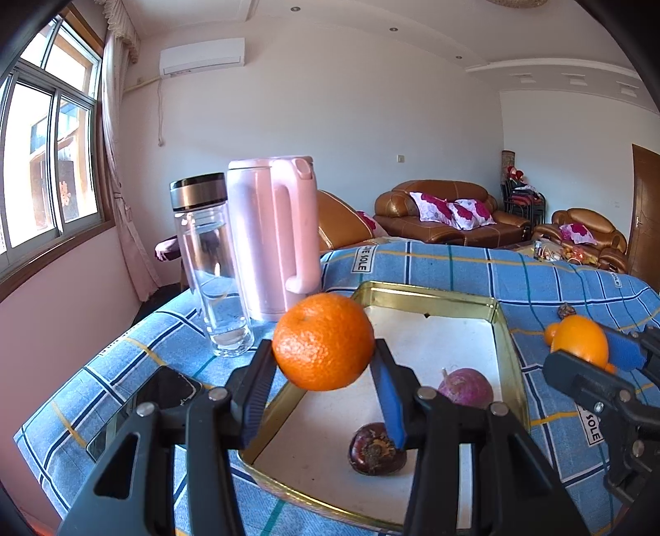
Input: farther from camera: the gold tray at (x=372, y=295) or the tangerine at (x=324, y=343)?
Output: The gold tray.
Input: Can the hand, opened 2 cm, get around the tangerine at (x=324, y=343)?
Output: No.
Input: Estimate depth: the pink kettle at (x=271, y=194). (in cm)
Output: 28.8 cm.
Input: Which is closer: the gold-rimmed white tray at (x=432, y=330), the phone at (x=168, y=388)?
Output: The phone.
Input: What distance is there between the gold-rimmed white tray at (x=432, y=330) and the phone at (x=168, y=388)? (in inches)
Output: 12.9 in.
